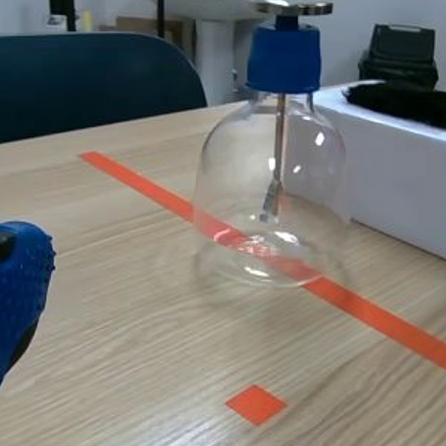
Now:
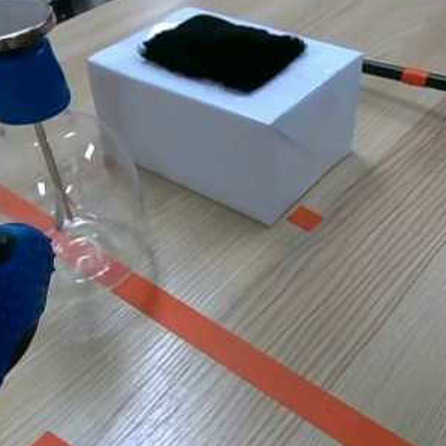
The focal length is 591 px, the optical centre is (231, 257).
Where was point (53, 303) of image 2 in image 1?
[245, 287]
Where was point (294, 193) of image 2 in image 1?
out of view
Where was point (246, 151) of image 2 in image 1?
out of view
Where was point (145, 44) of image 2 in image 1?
[349, 90]
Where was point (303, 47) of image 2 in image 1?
out of view
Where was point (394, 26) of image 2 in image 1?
out of view
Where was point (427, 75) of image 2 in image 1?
out of view
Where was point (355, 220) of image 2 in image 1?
out of view
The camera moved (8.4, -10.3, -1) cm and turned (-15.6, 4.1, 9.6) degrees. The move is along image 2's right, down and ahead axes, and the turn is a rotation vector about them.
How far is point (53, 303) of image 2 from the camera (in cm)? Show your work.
In image 1: (245, 287)
Lens distortion: small
Without the rotation = (245, 287) rotated by (15.6, -4.1, -9.6) degrees = (194, 125)
Parallax in y = 125 - 303 = -178 px
Pixels from centre = 125 - 257 = -132 px
Depth = (focal length × move down - pixels from centre × move ahead) / parallax = (591 × (-10.3) - (-132) × (-1)) / (-178) = (-6087.3 - 132) / (-178) = -6219.3 / (-178) = 34.9 cm
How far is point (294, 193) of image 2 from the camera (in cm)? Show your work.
In image 1: out of view, so can't triangulate
Estimated depth ≈ 39.6 cm
